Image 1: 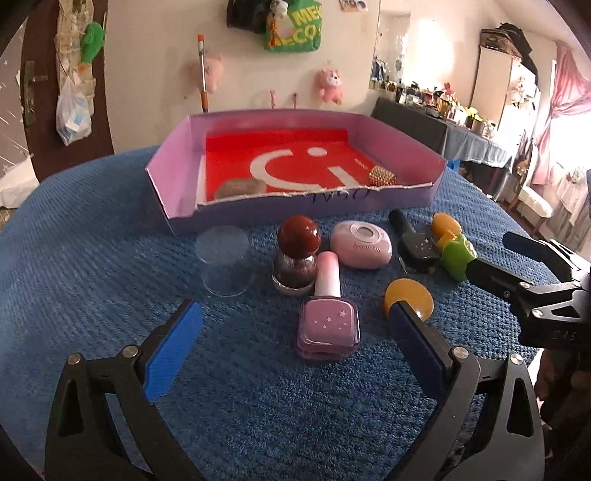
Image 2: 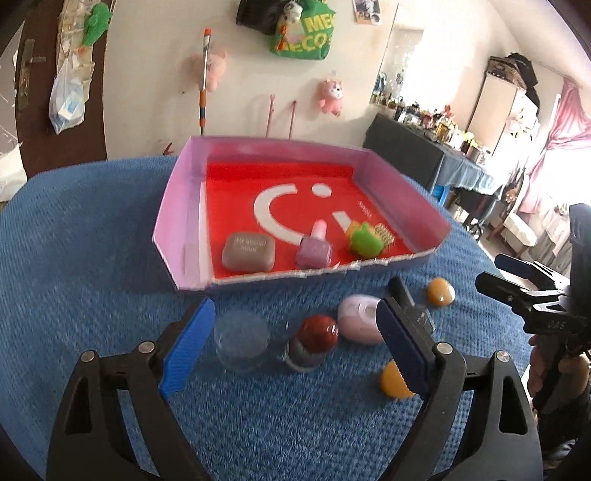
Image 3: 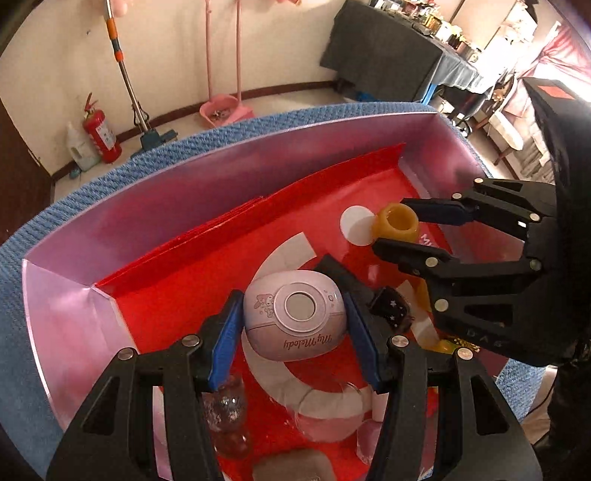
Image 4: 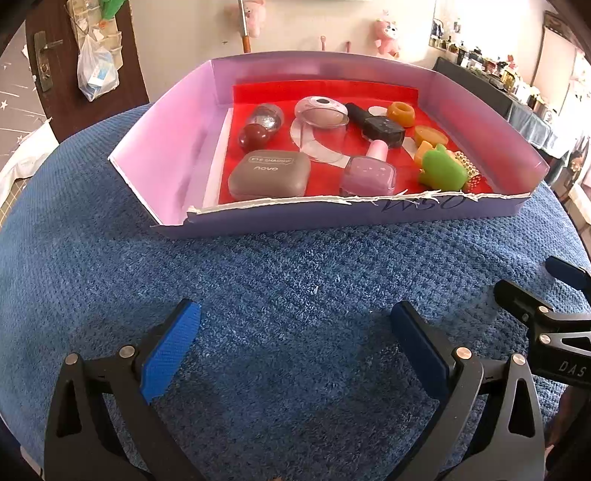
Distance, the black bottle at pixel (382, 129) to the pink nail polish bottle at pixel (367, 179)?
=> about 87 mm
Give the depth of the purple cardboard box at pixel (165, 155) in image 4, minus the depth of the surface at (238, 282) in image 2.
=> -33 mm
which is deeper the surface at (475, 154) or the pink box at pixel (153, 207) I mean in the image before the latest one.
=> the surface at (475, 154)
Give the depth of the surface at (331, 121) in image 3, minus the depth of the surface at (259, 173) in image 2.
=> -232 mm
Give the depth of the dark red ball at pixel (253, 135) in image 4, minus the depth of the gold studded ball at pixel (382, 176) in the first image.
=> -100 mm
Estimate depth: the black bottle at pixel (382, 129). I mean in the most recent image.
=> about 184 mm
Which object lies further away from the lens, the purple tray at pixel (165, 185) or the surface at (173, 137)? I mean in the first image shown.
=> the surface at (173, 137)
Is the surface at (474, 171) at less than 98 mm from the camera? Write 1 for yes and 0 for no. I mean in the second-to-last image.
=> 0
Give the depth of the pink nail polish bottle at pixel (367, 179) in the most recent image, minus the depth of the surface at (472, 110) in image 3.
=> -1217 mm
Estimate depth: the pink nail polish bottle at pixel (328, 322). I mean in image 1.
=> about 124 mm
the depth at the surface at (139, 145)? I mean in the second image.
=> about 1107 mm
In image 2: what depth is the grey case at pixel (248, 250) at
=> about 210 mm
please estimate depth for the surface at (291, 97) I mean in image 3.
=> about 1316 mm
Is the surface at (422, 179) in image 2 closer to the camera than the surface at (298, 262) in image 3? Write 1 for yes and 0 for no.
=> 0
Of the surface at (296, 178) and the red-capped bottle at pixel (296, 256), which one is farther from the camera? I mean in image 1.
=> the surface at (296, 178)
